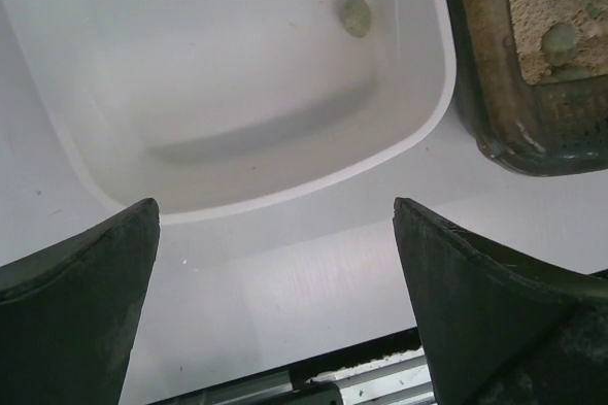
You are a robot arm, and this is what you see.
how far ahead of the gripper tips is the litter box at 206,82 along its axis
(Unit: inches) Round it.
7
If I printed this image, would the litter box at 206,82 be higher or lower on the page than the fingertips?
higher
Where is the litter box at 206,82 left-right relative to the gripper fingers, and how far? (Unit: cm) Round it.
6 left
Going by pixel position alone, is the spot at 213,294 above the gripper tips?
no
